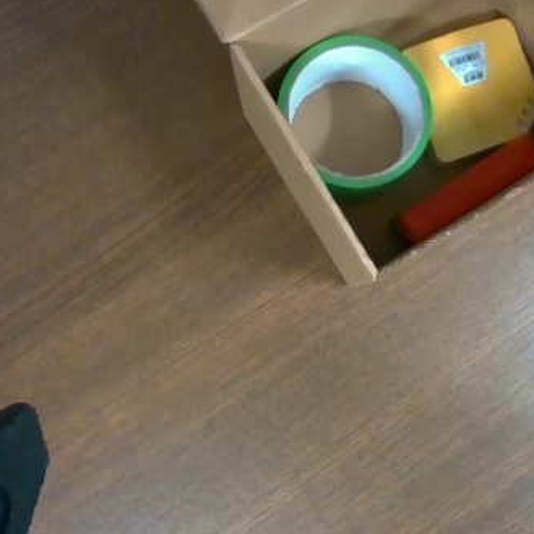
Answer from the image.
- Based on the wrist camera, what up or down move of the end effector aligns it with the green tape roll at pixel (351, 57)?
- 1.3 inches up
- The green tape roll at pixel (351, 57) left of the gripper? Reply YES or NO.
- NO
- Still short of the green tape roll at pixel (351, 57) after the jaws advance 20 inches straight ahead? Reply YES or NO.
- NO
